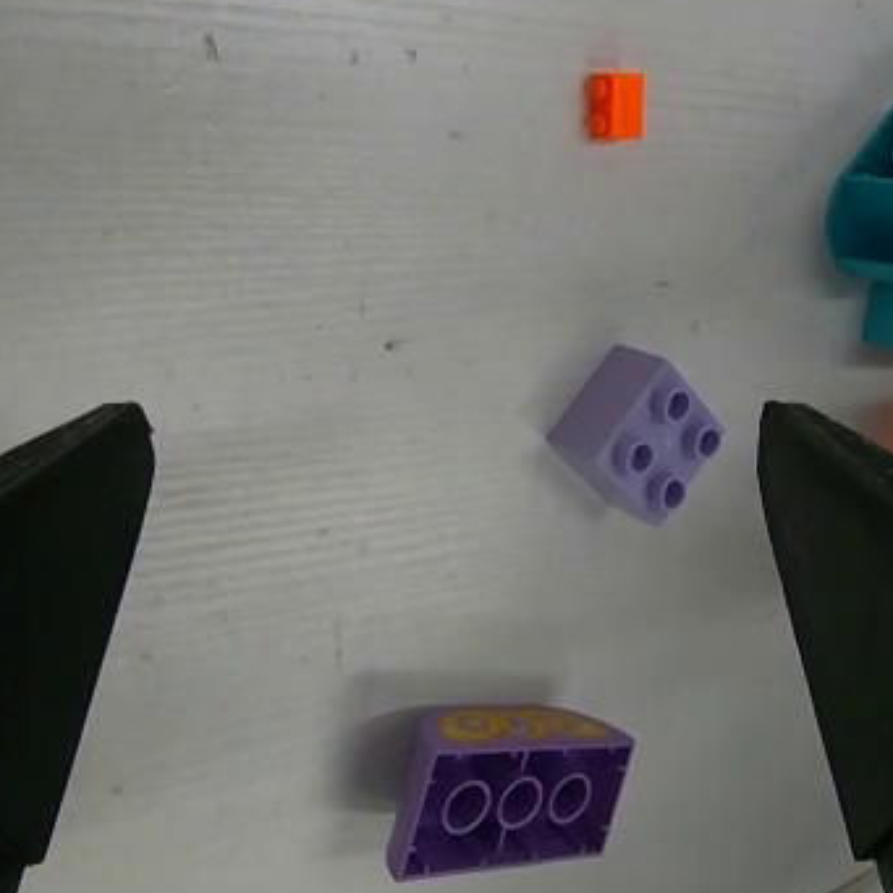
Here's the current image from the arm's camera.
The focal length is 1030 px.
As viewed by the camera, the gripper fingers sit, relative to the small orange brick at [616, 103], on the left.
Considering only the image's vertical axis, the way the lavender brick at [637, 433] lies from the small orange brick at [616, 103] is down.
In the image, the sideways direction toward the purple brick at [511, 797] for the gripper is right.
